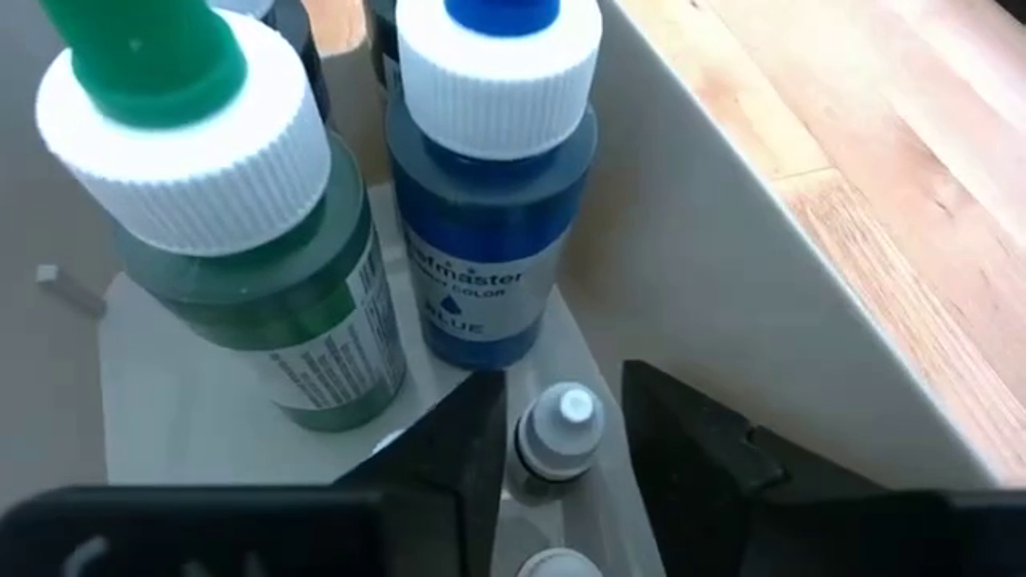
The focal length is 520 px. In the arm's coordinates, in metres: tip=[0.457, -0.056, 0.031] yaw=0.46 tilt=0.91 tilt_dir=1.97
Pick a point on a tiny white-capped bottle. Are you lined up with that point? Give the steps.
Tiny white-capped bottle: pixel (563, 420)
Where the gripper would land, going straight down: (566, 378)
Offset right in the picture ≈ -0.002 m
Offset up in the picture ≈ -0.010 m
Picture right, in the arm's axes = (cos(yaw), sin(yaw)) = (cos(0.46), sin(0.46)) = (0.896, 0.444)
Picture up, in the arm's axes = (-sin(yaw), cos(yaw)) = (-0.444, 0.896)
Move = offset right * picture right + offset up * picture up = -0.002 * (0.896, 0.444) + (-0.010) * (-0.444, 0.896) = (0.003, -0.010) m
New position = tip + move = (0.457, -0.056) + (0.003, -0.010) = (0.460, -0.066) m
Length of the move = sqrt(0.003^2 + (-0.010)^2) = 0.010 m
Lined up (within 0.02 m)? 0.010 < 0.02, so yes
